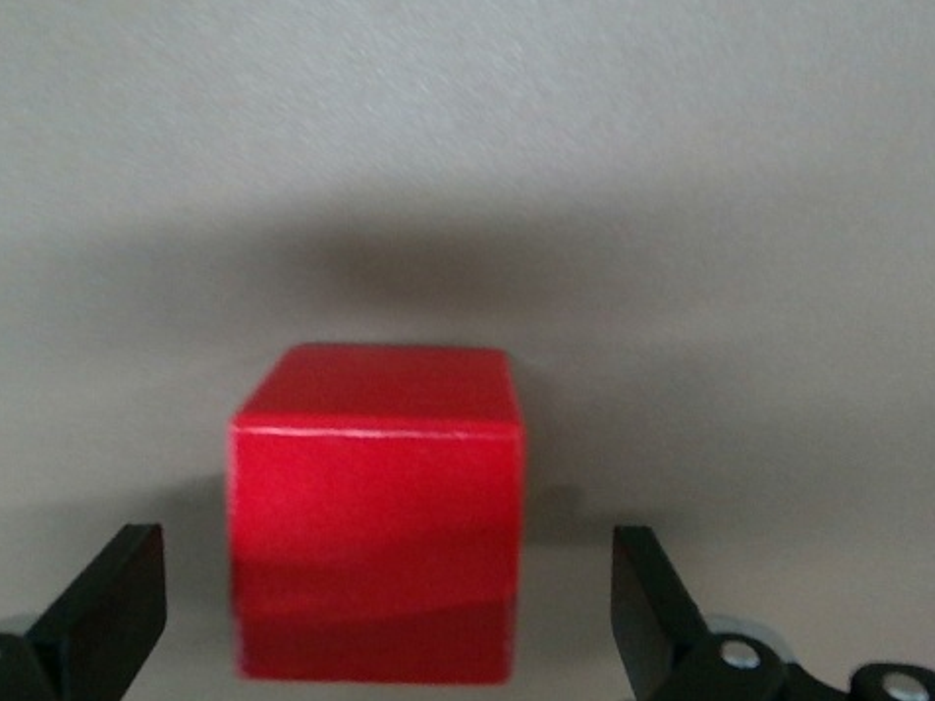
- measured fingertip distance to the red block at [378, 454]: 5.1 cm.
